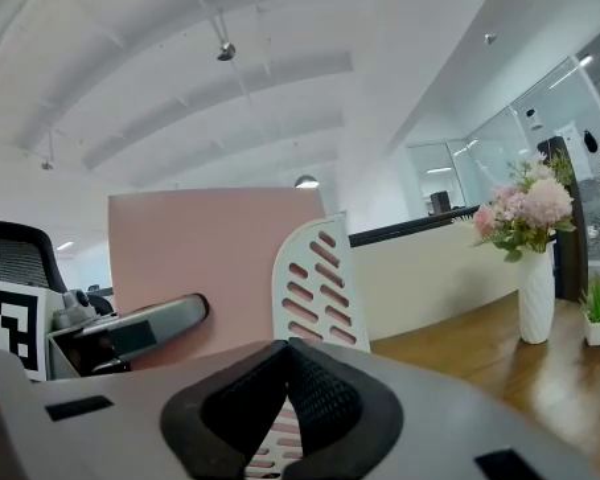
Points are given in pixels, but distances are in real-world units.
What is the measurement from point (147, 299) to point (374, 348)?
48.4 cm

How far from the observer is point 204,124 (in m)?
2.955

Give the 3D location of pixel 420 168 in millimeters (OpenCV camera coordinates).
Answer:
(2040, -1198, 2992)

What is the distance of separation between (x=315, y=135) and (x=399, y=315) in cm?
409.1

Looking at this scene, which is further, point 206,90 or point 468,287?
point 206,90

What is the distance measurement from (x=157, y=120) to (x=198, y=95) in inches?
33.89

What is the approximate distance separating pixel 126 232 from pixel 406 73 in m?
2.423

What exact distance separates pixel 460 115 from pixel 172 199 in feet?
12.439

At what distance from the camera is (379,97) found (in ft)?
7.030

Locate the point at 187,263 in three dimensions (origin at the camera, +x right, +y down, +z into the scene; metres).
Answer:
(-0.100, 0.021, 0.161)

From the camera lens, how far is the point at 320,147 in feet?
13.826

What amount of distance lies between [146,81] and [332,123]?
126.05 inches

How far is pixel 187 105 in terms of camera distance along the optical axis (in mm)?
2466

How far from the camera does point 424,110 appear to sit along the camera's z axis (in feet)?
5.464

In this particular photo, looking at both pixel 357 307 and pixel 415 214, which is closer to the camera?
pixel 357 307

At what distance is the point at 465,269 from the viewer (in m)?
0.472

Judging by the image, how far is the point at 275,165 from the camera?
14.933 ft

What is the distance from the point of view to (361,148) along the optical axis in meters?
3.282

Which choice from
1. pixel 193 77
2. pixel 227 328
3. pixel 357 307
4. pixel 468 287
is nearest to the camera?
pixel 227 328

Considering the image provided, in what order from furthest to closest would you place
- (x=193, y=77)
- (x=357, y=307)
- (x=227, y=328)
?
1. (x=193, y=77)
2. (x=357, y=307)
3. (x=227, y=328)

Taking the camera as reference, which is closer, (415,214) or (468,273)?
(468,273)

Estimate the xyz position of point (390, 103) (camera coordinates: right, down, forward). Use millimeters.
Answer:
(1073, -1593, 1979)

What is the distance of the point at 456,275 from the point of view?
0.475 meters
